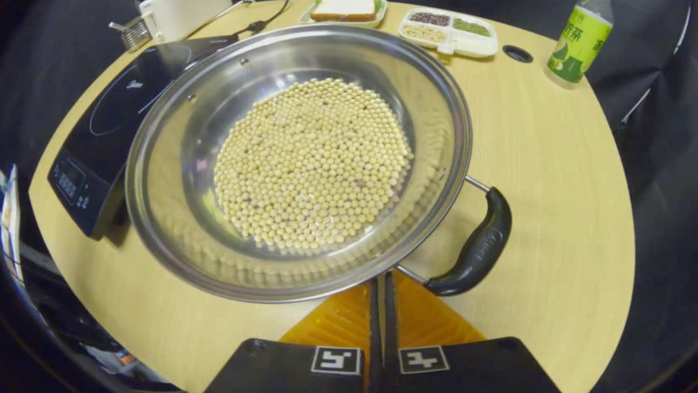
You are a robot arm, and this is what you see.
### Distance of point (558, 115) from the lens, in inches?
About 9.9in

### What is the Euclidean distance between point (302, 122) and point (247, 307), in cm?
About 18.6cm

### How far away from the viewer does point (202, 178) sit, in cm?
About 21.9cm

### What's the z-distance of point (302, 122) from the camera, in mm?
About 231mm

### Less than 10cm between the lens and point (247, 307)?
Nope

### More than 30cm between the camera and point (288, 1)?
Yep

